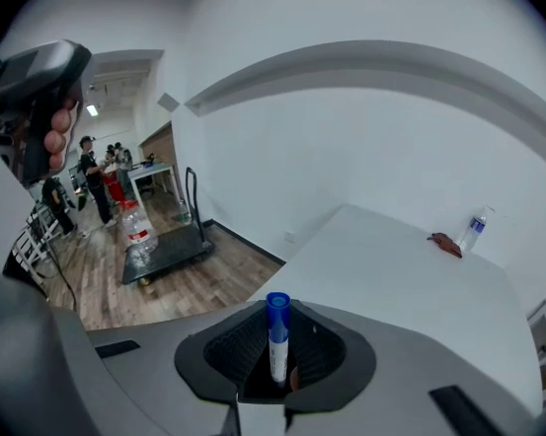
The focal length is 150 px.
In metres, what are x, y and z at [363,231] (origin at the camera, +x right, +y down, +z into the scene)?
(0.330, 0.045, 0.492)

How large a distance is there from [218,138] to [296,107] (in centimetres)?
74.4

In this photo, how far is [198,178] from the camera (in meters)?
1.474

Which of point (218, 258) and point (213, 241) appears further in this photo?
point (213, 241)

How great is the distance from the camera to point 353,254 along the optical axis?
38.8 cm

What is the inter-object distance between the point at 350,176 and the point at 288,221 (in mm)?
492

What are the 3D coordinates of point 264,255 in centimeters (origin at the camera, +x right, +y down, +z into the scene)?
(-8.1, 34.3, 131.6)

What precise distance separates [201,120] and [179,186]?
1.346 metres

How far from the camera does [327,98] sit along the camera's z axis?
0.569 meters

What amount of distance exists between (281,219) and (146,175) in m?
2.193

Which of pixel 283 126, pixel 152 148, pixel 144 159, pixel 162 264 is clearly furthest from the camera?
pixel 144 159

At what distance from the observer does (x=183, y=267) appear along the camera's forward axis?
1167 mm

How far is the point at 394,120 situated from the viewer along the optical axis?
0.444 meters

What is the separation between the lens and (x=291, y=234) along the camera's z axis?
1.039 m

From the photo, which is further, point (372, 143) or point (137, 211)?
point (137, 211)

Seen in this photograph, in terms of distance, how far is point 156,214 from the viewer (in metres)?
1.983

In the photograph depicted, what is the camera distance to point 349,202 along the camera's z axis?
70.4 centimetres

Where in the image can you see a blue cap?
(277, 334)
